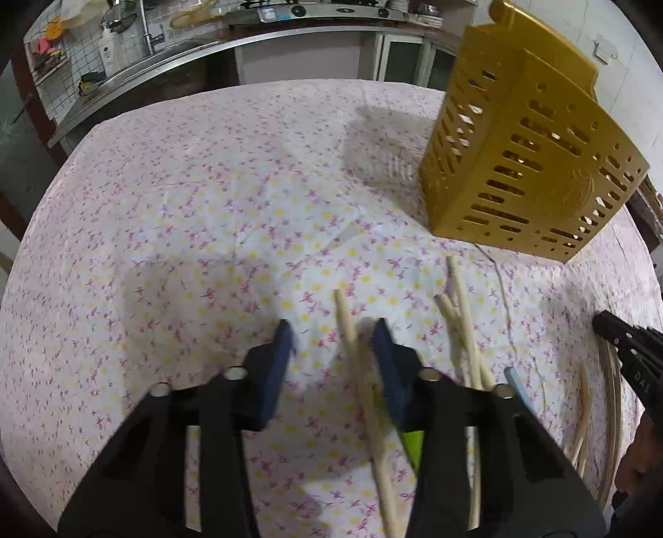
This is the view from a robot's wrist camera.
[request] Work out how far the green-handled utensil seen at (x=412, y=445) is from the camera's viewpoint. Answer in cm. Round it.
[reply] 9 cm
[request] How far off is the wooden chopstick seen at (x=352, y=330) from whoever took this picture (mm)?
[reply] 125 mm
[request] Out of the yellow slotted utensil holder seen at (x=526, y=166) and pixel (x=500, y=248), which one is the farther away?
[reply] pixel (x=500, y=248)
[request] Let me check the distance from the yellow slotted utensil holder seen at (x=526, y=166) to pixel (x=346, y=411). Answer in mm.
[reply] 155 mm
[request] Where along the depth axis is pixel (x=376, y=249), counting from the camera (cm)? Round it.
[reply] 15 cm
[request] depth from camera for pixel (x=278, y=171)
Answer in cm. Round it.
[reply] 17 cm
